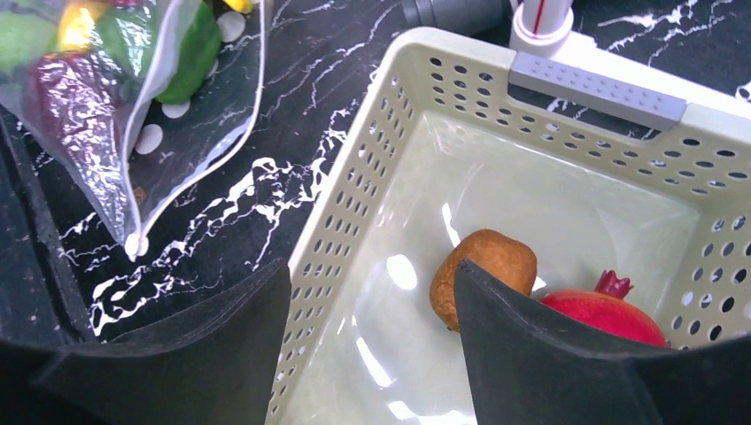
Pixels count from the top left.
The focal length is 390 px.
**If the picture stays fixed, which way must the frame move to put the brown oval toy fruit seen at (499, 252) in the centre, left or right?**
right

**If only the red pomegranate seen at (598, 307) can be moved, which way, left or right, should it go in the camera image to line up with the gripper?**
left

